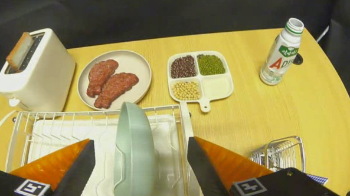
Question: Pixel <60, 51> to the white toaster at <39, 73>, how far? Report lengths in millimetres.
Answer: 123 millimetres

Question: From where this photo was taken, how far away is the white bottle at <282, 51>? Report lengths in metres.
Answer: 0.353 metres

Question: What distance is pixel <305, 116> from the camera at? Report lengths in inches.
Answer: 15.8 inches

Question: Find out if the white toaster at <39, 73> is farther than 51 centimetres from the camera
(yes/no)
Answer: no

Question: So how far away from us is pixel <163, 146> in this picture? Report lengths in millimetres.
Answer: 379 millimetres

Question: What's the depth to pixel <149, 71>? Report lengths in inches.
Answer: 18.8 inches

